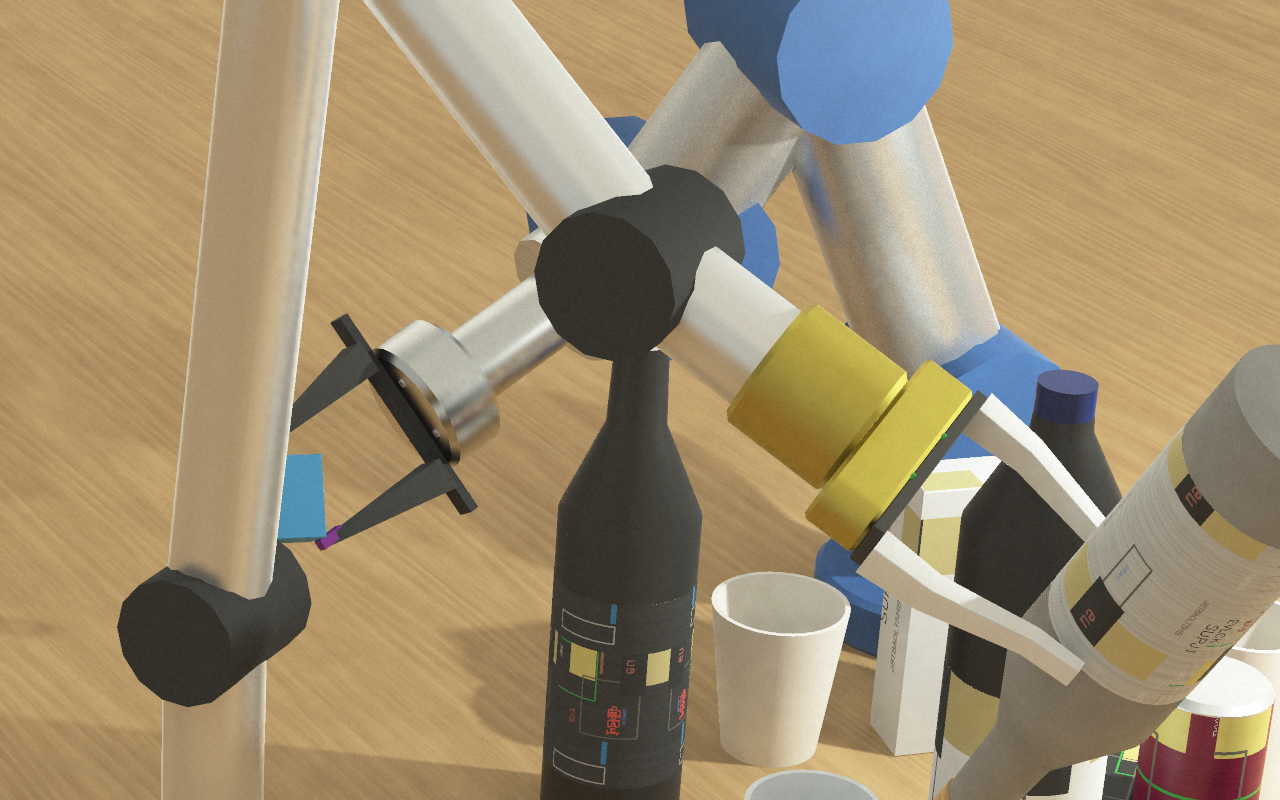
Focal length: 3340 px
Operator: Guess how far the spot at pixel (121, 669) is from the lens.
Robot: The spot at pixel (121, 669) has a depth from the camera of 6.4 ft.
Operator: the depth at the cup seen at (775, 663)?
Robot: In this image, the depth of the cup seen at (775, 663) is roughly 6.1 ft.
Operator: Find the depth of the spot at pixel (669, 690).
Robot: The distance from the camera to the spot at pixel (669, 690) is 5.8 ft.
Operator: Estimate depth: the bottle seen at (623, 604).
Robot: Relative to the camera, the bottle seen at (623, 604) sits at a depth of 5.7 ft.
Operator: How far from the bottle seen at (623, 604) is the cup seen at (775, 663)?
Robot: The distance separating the cup seen at (775, 663) and the bottle seen at (623, 604) is roughly 0.5 ft.
